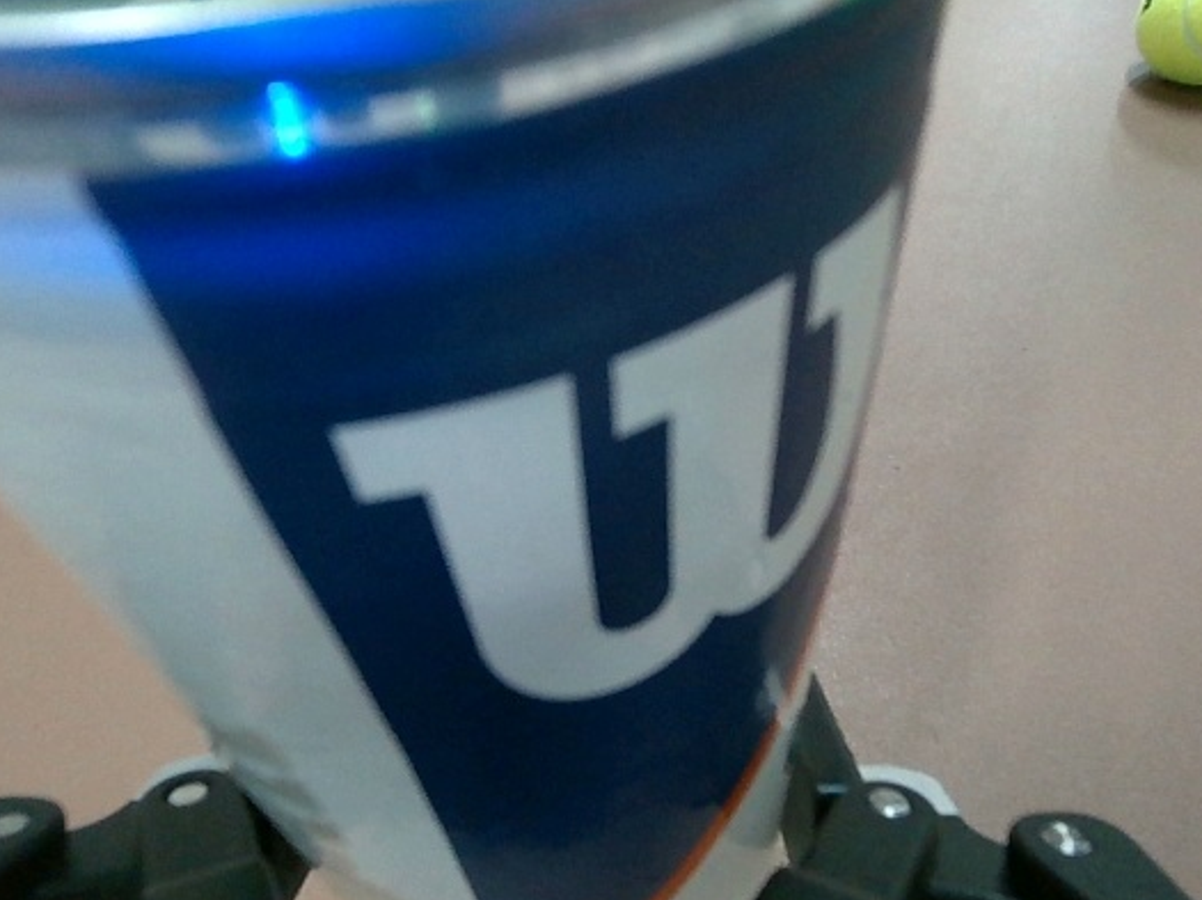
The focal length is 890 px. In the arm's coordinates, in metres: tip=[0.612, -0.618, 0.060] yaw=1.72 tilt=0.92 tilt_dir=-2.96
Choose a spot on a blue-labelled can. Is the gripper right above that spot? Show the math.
Blue-labelled can: at (392, 232)
Where the gripper would land: (591, 863)
Offset right in the picture ~ 0.005 m, ignoring height (the point only appears left of the landing spot because of the viewpoint)
Offset up in the picture ~ -0.036 m, ignoring height (the point only appears above the landing spot because of the viewpoint)
Picture right, in the arm's axes = (cos(yaw), sin(yaw)) = (cos(1.72), sin(1.72)) = (-0.149, 0.989)
Picture up, in the arm's axes = (-sin(yaw), cos(yaw)) = (-0.989, -0.149)
Move = offset right * picture right + offset up * picture up = 0.005 * (-0.149, 0.989) + (-0.036) * (-0.989, -0.149) = (0.035, 0.010) m
Goal = tip + move = (0.612, -0.618) + (0.035, 0.010) = (0.647, -0.608) m
Distance to move = sqrt(0.035**2 + 0.010**2) = 0.036 m
Lined up (within 0.02 m)? 0.036 >= 0.02, so no
